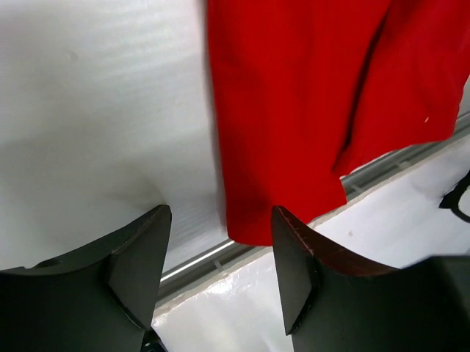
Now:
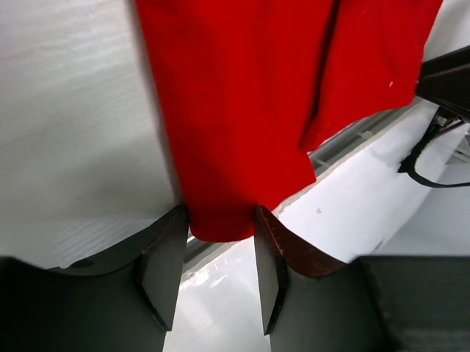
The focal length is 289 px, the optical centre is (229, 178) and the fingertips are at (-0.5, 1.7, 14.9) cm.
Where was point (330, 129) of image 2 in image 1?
[363, 157]
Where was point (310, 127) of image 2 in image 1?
[343, 155]
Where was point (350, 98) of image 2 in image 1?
[383, 132]
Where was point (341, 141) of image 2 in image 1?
[377, 170]
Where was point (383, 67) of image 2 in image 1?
[418, 104]
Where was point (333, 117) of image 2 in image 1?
[366, 146]
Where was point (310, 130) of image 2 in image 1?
[343, 157]
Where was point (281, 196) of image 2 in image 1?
[312, 213]
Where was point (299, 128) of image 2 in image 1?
[332, 155]
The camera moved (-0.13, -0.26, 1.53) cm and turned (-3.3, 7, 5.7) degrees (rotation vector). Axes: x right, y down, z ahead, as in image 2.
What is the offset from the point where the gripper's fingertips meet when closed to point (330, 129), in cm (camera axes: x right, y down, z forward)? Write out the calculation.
Match in image 1: (363, 157)
Lens distortion: small, but the point shifts too little to triangulate reliably
Depth by eye ≈ 18.0 cm
Right of the camera = (x − centre x) × depth ÷ focal length = (330 − 229) × 18.0 ÷ 289 = 6.3 cm
Down from the camera = (y − centre y) × depth ÷ focal length = (129 − 178) × 18.0 ÷ 289 = -3.1 cm
From the fingertips = (right, down, depth) − fingertips = (6.3, -3.1, 18.0) − (-0.5, 1.7, 14.9) = (6.8, -4.8, 3.1) cm
Is that point where the fingertips would close? no
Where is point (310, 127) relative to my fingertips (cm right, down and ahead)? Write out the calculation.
Match in image 1: (343, 155)
Lens distortion: small
Without the rotation = (343, 155) rotated by (3.3, -7, -5.7) degrees = (301, 130)
Shift in x = 301 − 310 = -9 px, too small to triangulate
Depth by eye ≈ 17.0 cm
Right of the camera = (x − centre x) × depth ÷ focal length = (310 − 229) × 17.0 ÷ 289 = 4.8 cm
Down from the camera = (y − centre y) × depth ÷ focal length = (127 − 178) × 17.0 ÷ 289 = -3.0 cm
From the fingertips = (right, down, depth) − fingertips = (4.8, -3.0, 17.0) − (-0.5, 1.7, 14.9) = (5.3, -4.7, 2.1) cm
Is that point where the fingertips would close? no
